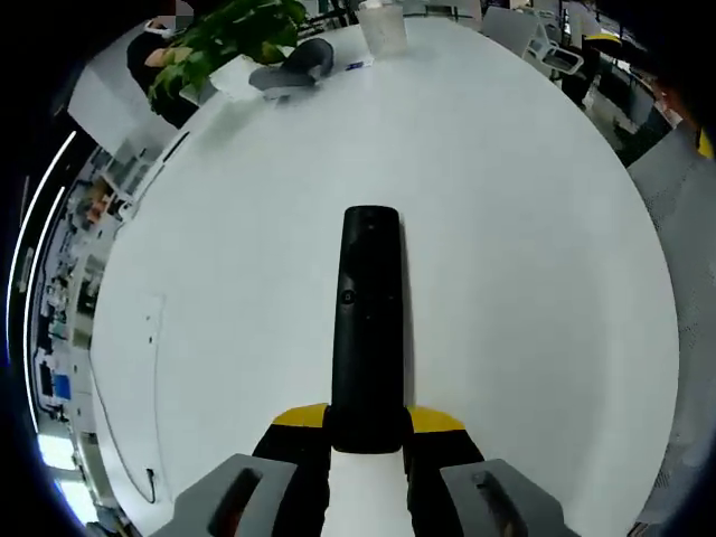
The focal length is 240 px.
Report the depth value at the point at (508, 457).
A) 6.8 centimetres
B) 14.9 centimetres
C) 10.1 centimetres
C
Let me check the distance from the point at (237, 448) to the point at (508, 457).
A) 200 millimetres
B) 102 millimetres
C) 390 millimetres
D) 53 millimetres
A
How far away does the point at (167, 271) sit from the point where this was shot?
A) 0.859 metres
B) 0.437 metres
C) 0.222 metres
C
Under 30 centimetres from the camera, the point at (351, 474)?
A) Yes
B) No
A
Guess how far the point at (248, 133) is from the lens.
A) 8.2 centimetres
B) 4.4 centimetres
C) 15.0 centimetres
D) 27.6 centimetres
D
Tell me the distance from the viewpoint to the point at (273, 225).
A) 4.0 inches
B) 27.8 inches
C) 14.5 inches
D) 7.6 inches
D
